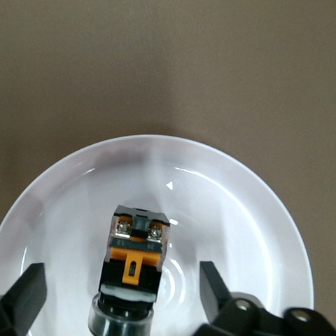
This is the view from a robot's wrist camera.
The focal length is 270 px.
- How far left or right should I steer the arm to line up with the pink plate at (237, 197), in centimeters? Return JSON. Positive means right.
- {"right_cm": 6.7}
- up or down in the picture so the gripper points at the pink plate at (237, 197)
Return JSON.
- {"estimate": "up"}
